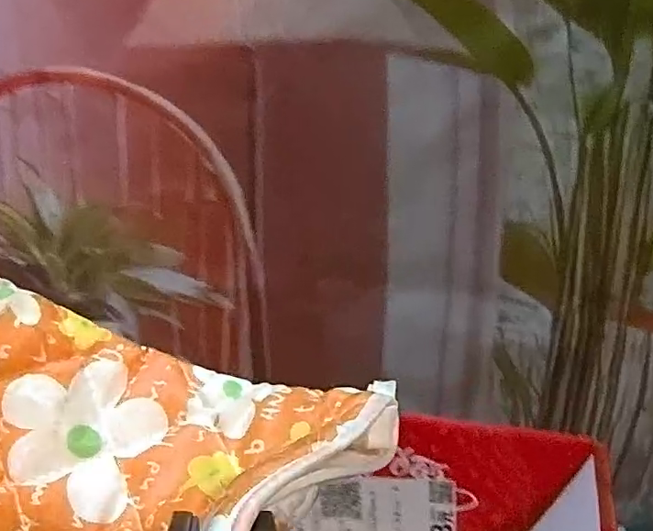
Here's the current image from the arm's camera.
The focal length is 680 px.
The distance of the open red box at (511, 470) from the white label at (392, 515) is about 3 in.
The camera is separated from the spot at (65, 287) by 28 in.
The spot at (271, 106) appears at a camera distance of 24 in.
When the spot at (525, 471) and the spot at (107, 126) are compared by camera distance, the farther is the spot at (107, 126).
